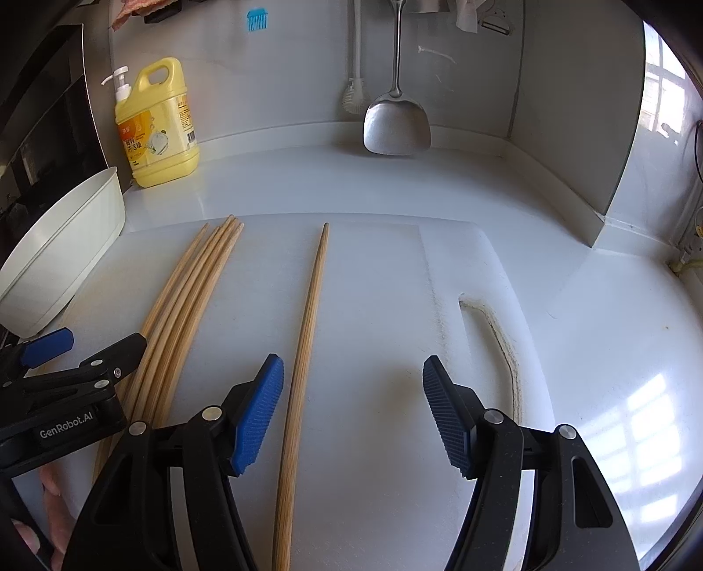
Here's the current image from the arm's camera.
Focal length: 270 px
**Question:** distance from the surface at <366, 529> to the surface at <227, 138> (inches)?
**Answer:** 20.7 in.

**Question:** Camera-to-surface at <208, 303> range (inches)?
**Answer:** 6.1 in.

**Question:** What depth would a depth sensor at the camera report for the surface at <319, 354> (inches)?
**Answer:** 5.2 in.

